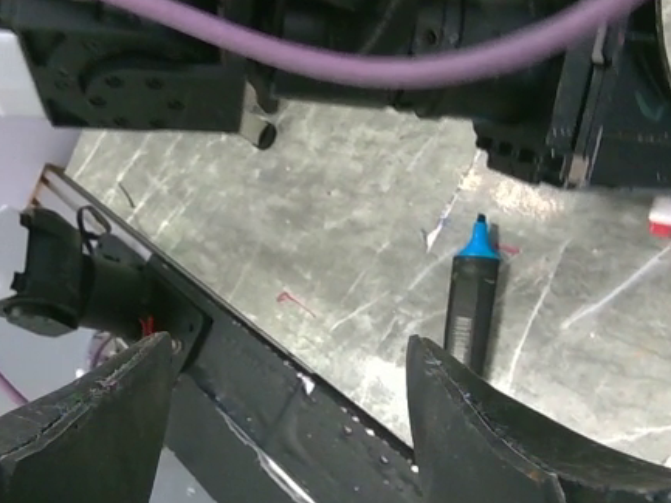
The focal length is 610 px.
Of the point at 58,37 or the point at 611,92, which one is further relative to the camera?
the point at 611,92

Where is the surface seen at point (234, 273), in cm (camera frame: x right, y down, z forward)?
(-8.2, 1.8, 49.1)

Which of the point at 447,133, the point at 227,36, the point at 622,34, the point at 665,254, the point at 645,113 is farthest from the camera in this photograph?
the point at 447,133

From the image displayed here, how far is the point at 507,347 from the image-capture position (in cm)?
34.0

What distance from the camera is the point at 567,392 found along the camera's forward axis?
0.315 m

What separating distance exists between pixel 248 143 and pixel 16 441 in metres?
0.457

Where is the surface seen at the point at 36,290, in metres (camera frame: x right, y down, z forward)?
(-0.215, 0.028, 0.427)

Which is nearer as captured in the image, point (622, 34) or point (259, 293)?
point (622, 34)

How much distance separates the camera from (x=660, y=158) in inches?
10.48

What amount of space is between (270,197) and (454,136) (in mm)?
160

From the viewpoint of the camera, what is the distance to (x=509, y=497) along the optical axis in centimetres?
7.1

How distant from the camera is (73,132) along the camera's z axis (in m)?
0.750

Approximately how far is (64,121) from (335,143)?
0.850 ft

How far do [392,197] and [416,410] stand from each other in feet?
0.957

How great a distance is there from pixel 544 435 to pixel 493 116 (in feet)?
0.607

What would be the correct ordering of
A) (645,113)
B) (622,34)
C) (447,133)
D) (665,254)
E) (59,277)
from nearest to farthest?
(622,34) < (645,113) < (665,254) < (447,133) < (59,277)

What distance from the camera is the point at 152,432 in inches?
4.98

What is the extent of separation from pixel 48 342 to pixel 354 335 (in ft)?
1.327

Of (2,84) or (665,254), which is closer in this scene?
(2,84)

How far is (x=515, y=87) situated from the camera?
0.238 m

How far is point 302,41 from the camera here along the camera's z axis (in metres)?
0.212

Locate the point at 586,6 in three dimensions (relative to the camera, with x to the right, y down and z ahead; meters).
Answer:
(0.079, -0.077, 0.198)

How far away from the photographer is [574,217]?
33.7 cm
